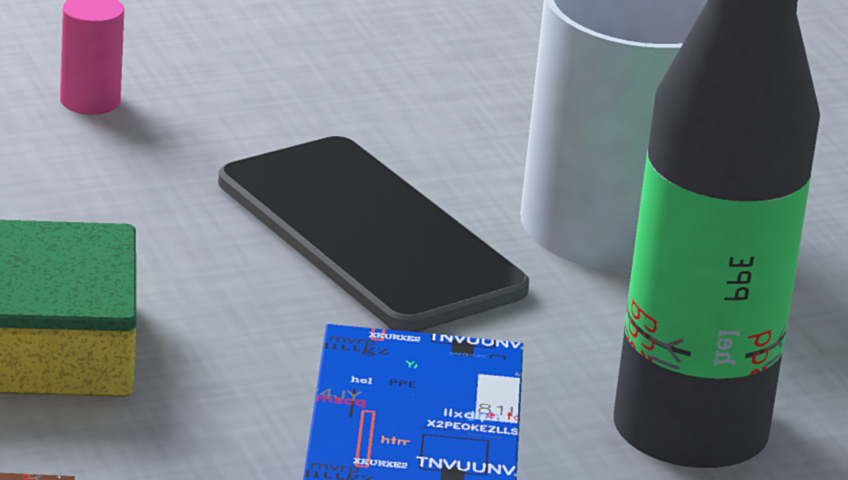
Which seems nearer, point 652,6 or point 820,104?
point 652,6

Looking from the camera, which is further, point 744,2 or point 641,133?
point 641,133

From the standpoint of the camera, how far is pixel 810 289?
54.37 inches

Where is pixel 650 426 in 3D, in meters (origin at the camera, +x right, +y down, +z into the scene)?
(0.085, 0.070, 1.258)

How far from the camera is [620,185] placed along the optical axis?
4.463ft

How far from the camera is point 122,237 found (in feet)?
4.270

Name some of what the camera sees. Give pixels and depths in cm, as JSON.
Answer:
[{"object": "phone", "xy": [373, 233], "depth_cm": 137.5}]

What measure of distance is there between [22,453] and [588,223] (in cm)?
27.0

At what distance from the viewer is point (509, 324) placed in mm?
1338

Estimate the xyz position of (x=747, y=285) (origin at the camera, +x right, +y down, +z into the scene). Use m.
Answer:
(0.117, 0.017, 1.221)

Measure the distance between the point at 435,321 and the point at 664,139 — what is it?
0.161 metres

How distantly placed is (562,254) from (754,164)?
20.2 cm

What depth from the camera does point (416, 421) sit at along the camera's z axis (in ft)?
3.775

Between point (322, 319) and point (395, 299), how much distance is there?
30mm

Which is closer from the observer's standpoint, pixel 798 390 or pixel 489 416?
pixel 489 416

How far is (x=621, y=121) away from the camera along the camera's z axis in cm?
134.6

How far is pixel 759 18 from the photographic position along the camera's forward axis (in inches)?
46.52

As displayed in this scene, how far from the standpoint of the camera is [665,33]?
141.0cm
